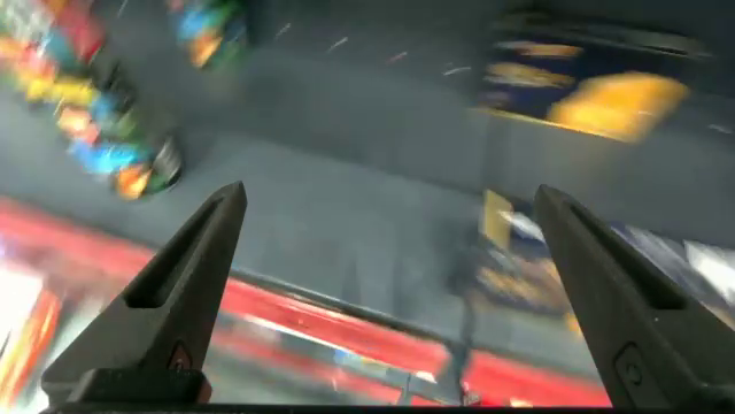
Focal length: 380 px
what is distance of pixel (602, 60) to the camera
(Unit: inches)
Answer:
13.5
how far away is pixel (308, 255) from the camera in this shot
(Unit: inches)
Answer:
12.9
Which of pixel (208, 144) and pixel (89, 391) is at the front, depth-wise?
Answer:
pixel (89, 391)
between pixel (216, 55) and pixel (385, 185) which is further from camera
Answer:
pixel (216, 55)
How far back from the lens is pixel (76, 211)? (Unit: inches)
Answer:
13.6
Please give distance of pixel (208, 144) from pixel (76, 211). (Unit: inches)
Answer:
5.2
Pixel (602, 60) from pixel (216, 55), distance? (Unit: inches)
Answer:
16.0
